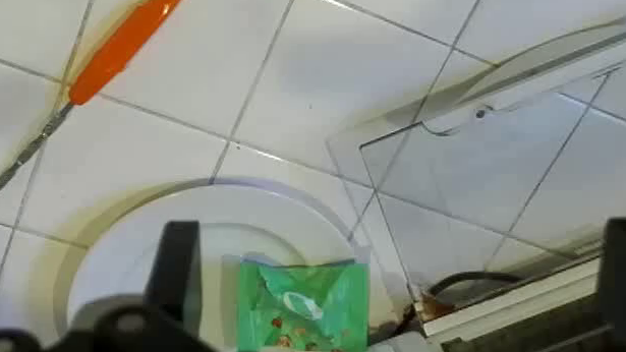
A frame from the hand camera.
Question: Quick one: depth of the spot at pixel [42, 182]? [cm]
Answer: 48.2 centimetres from the camera.

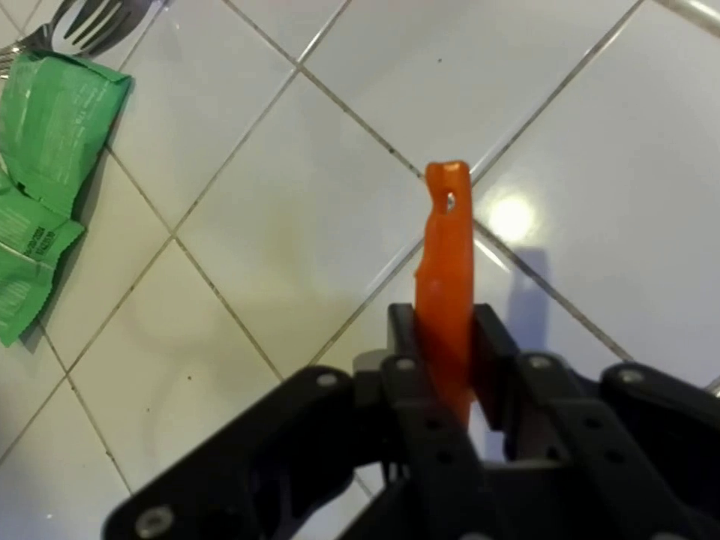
Question: Quick one: depth of the spot at pixel [457, 96]? [cm]
Answer: 23.8 centimetres from the camera.

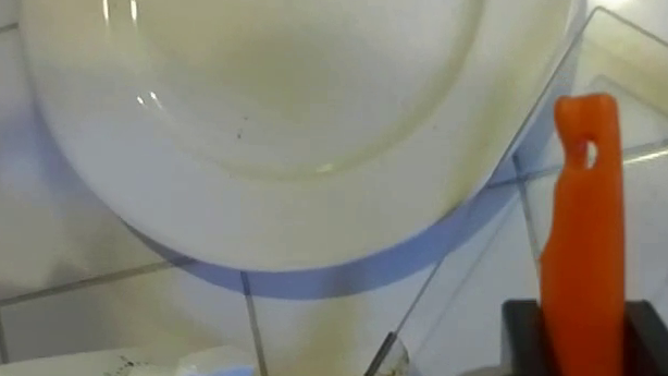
Question: Quick one: depth of the orange-handled utensil at pixel [588, 220]? [cm]
Answer: 15.4 centimetres from the camera.

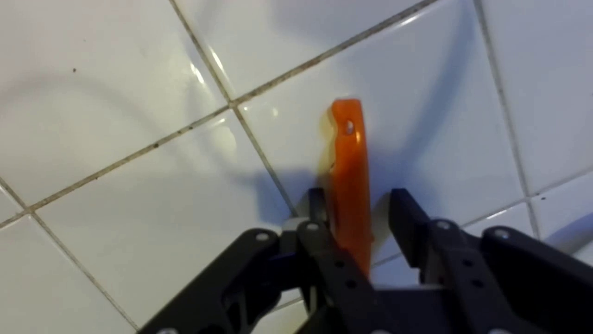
Question: Quick one: depth of the spatula at pixel [351, 186]? [cm]
Answer: 16.0 centimetres from the camera.

